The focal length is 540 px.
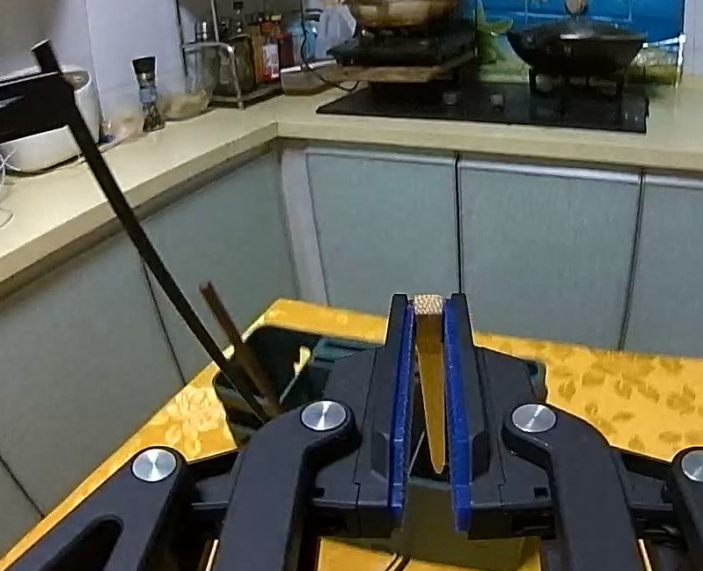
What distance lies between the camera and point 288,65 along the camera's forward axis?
58.78 inches

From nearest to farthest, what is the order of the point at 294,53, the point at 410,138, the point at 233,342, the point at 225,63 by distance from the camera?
the point at 233,342 < the point at 410,138 < the point at 225,63 < the point at 294,53

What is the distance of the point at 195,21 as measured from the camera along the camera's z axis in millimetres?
1362

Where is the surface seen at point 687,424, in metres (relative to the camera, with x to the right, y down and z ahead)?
(0.315, 0.151, 0.443)

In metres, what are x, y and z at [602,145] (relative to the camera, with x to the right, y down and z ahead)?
(0.448, -0.242, 0.873)

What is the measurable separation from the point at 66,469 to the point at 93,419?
0.378 ft

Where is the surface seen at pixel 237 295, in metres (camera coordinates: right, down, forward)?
(-0.261, 0.027, 1.234)

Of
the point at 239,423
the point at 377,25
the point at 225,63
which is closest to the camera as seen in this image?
the point at 239,423

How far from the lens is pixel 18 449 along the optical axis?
769mm

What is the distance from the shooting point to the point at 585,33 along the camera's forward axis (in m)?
0.93

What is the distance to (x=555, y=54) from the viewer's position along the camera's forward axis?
3.152ft

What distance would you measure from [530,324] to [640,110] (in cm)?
53.7

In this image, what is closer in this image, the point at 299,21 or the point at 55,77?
the point at 55,77

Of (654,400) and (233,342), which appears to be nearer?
(233,342)

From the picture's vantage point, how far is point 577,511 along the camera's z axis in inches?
2.29

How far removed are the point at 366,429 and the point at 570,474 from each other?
3.0cm

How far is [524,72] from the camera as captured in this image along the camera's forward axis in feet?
4.47

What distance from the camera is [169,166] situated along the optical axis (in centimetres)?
98.5

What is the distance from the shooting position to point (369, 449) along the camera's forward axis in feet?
0.25

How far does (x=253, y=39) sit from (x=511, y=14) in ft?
2.43

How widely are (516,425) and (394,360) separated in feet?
0.08

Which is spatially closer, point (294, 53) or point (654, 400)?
point (654, 400)

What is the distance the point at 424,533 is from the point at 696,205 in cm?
80.9
